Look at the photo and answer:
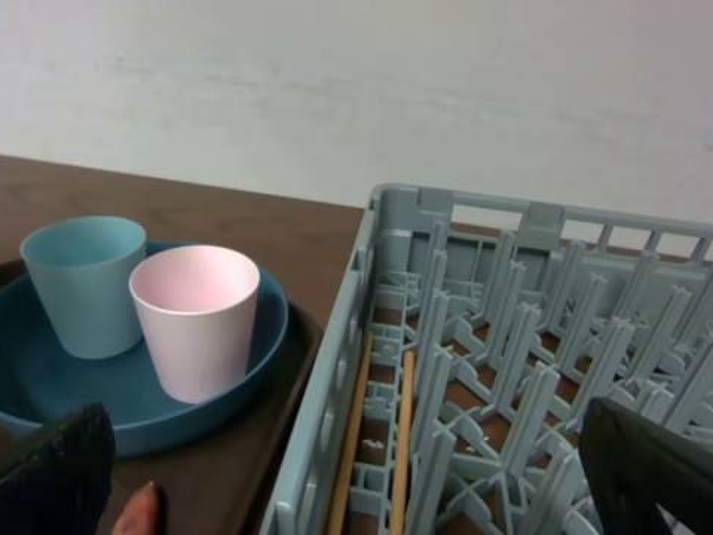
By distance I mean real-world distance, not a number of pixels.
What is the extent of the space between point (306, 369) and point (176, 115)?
0.422 meters

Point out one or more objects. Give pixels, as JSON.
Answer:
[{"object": "dishwasher rack", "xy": [535, 372]}]

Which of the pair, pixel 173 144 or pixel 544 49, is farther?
pixel 173 144

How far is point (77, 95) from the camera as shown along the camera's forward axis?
0.616 metres

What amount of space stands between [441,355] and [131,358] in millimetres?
220

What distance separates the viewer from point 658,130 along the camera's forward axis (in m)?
0.521

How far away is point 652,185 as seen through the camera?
549mm

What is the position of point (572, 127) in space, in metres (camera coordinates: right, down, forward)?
(0.235, -0.153, 0.534)

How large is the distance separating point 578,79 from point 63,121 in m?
0.646

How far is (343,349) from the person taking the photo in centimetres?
24.4

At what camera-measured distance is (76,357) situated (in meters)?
0.325

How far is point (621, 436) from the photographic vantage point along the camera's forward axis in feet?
0.277

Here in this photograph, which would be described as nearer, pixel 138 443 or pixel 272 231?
pixel 138 443

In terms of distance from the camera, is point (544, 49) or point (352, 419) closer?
point (352, 419)

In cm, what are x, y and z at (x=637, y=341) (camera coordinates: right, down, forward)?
(22.4, 5.9, 39.3)

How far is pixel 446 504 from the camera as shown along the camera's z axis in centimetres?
26.1

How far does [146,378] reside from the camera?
32.0cm

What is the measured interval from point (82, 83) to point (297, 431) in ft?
2.031
